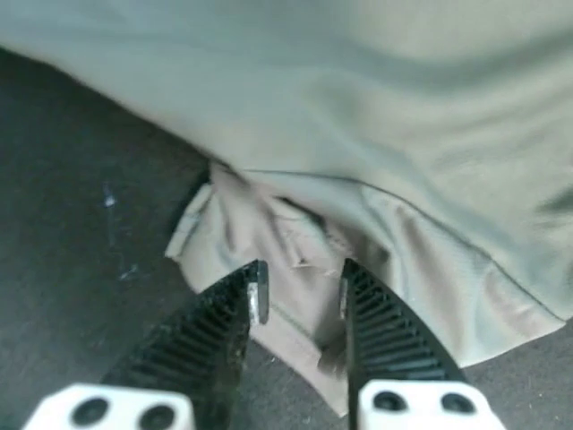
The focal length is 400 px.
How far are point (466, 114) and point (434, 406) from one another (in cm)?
9.1

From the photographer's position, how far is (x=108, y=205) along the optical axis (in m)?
0.15

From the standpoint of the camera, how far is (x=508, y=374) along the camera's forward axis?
0.617ft

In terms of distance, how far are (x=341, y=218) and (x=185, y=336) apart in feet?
0.21

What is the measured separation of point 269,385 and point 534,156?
5.83 inches

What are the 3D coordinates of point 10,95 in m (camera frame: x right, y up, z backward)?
(-0.098, 0.040, -0.136)

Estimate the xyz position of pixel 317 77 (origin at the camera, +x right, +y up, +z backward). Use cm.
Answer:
(0.5, 4.3, -12.6)

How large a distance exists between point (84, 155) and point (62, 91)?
0.02 m

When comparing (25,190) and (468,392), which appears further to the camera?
(25,190)

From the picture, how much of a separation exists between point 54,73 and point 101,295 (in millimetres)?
89

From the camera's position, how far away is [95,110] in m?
0.14

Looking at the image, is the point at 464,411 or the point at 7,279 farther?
the point at 7,279

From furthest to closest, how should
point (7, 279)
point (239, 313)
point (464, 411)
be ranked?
point (7, 279), point (239, 313), point (464, 411)

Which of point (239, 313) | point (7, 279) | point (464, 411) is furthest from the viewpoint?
point (7, 279)

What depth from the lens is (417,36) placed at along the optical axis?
122 mm

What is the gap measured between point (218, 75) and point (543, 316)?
0.15 m

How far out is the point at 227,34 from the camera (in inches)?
4.96

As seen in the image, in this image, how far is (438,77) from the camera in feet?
0.41

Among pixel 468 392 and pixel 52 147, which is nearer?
pixel 468 392

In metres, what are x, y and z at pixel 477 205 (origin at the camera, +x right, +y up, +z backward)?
(0.062, 0.003, -0.143)

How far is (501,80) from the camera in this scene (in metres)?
0.12

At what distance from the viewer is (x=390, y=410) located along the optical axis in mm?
76

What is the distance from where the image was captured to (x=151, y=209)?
0.15 metres
